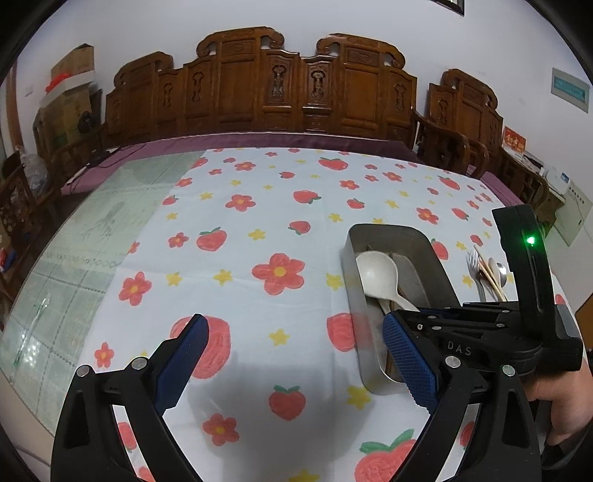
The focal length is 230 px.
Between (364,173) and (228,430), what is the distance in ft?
1.905

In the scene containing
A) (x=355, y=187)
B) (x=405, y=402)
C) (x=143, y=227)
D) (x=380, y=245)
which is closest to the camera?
(x=405, y=402)

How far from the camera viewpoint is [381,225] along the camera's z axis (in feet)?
0.989

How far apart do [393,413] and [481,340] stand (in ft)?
0.458

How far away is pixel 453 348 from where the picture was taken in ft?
0.346

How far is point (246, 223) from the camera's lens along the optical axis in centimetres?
37.4

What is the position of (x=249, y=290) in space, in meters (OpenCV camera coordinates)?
(-0.058, 0.048, 0.280)

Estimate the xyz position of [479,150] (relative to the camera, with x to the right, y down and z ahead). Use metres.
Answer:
(0.795, -0.441, 0.676)

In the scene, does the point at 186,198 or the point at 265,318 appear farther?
the point at 186,198

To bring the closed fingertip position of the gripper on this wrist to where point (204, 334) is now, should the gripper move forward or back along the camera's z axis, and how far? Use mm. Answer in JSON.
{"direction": "back", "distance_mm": 25}

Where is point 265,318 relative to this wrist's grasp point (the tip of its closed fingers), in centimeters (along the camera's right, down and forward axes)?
(-3.5, 4.2, 12.3)

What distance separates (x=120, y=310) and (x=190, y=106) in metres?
1.322

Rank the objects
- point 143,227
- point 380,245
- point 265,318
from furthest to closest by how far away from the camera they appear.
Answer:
point 143,227 → point 380,245 → point 265,318

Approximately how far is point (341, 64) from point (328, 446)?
1.477 m

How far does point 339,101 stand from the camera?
1056 mm

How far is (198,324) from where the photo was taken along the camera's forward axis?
0.101 m

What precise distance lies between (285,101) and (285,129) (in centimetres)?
17.1

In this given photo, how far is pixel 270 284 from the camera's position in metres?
0.289

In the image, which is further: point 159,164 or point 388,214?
point 159,164

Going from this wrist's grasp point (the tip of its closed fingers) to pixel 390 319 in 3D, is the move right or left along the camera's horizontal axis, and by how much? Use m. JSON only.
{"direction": "right", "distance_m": 0.049}

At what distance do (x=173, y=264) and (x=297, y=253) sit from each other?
0.186 meters

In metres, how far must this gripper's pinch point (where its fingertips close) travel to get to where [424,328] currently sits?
0.110

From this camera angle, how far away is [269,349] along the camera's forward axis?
0.227 m

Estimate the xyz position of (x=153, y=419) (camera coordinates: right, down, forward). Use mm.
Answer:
(-40, 47, 42)

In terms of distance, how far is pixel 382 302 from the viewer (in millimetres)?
260

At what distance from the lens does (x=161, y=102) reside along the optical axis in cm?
102.3

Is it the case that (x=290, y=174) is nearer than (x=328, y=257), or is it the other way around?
(x=328, y=257)
